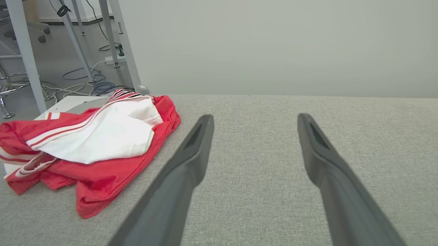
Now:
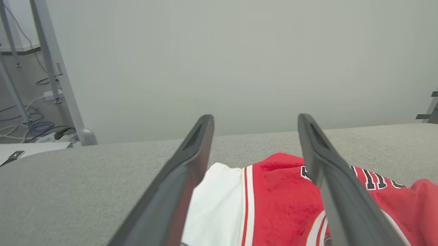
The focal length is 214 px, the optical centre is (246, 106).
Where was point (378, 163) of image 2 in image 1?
[428, 130]
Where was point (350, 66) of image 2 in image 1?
[408, 32]
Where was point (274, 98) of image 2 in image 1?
[318, 64]
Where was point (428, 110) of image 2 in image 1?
out of view
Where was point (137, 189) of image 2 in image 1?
[187, 128]
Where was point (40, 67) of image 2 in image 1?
[103, 35]
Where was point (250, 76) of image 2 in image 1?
[295, 39]
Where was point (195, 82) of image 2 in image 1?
[240, 44]
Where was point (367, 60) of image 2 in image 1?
[429, 26]
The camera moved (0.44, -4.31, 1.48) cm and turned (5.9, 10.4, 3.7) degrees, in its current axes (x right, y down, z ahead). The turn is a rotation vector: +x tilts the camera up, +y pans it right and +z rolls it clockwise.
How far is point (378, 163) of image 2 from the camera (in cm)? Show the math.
Same point in image 1: (428, 130)
Lens distortion: too large to triangulate
Depth: about 39.3 cm
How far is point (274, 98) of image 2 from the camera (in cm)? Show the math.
Same point in image 1: (318, 64)
Lens distortion: small
With the camera's turn undone = (318, 64) rotated by (-5.9, -10.4, -3.7) degrees = (274, 85)
Disparity in y = 85 - 98 = -13 px
Pixels from centre = 85 - 106 = -21 px
Depth = (focal length * move down - pixels from centre * move ahead) / disparity = (214 * (-4.31) - (-21) * 1.48) / (-13) = (-922.34 - (-31.08)) / (-13) = -891.26 / (-13) = 68.6 cm
